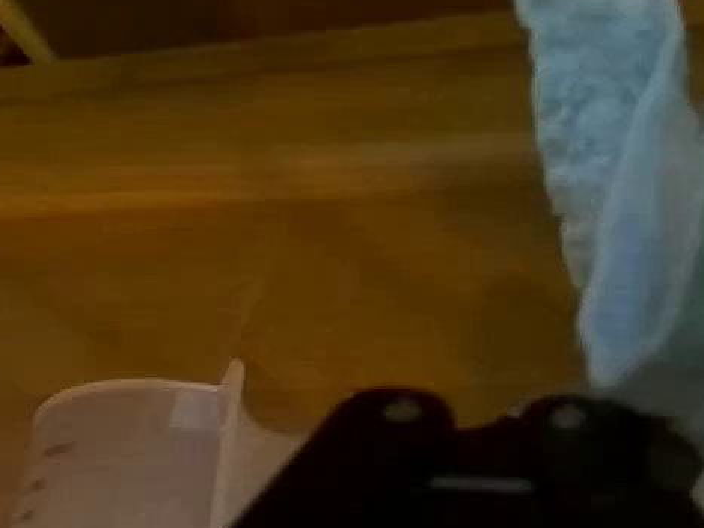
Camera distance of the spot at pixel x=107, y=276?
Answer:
It's about 28.3 centimetres away.
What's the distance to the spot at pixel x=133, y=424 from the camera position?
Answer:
Somewhere near 31.8 centimetres.
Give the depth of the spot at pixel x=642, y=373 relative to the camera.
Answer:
Approximately 12.6 centimetres.
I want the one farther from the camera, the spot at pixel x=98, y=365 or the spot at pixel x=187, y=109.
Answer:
The more distant is the spot at pixel x=98, y=365.
